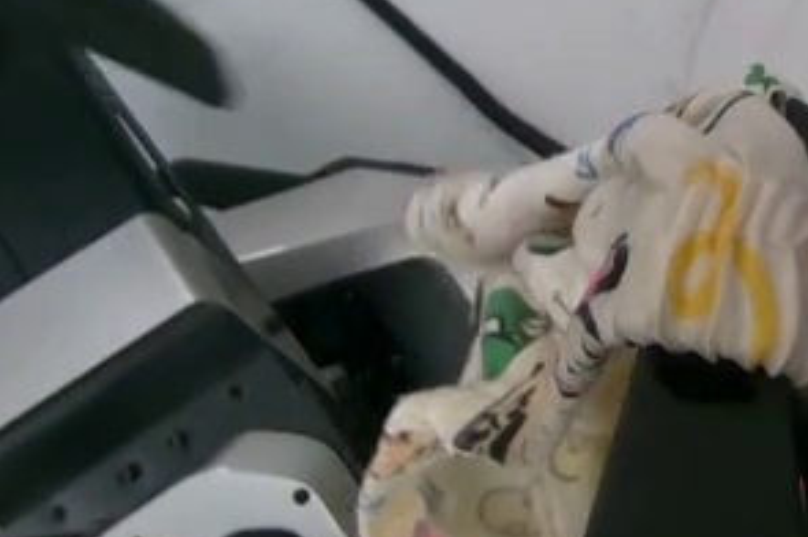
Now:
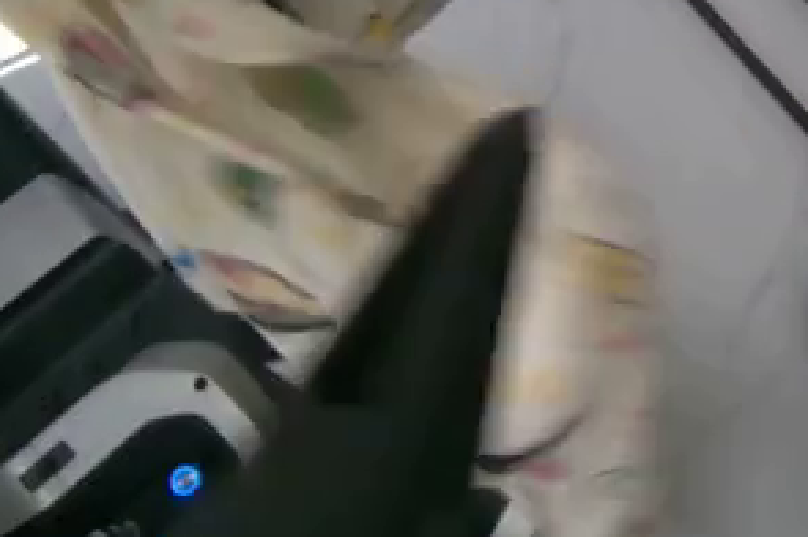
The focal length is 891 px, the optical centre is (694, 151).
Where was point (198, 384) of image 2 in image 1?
[298, 496]
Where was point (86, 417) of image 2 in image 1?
[167, 514]
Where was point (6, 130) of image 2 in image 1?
[104, 147]
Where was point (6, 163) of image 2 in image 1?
[102, 188]
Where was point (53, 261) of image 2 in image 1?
[146, 326]
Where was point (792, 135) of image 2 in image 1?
out of view
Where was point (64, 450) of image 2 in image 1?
out of view
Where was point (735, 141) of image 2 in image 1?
out of view
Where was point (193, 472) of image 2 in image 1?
out of view
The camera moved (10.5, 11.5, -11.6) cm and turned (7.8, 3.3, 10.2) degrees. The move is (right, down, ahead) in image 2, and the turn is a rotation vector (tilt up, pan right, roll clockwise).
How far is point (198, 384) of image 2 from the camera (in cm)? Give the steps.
Match in image 1: (298, 496)
Lens distortion: small
Corrected for the turn = (298, 496) rotated by (-7.8, -3.3, -10.2) degrees = (290, 734)
Disparity in y = 734 − 384 = 350 px
Pixels from centre = 734 − 151 = 583 px
Depth = (focal length × move down − pixels from centre × move ahead) ÷ disparity = (891 × 11.5 − 583 × (-11.6)) ÷ 350 = (10246.5 − (-6762.8)) ÷ 350 = 17009.3 ÷ 350 = 48.6 cm
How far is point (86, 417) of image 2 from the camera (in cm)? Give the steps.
Match in image 1: (167, 514)
Lens distortion: too large to triangulate
Depth by eye ≈ 47.4 cm
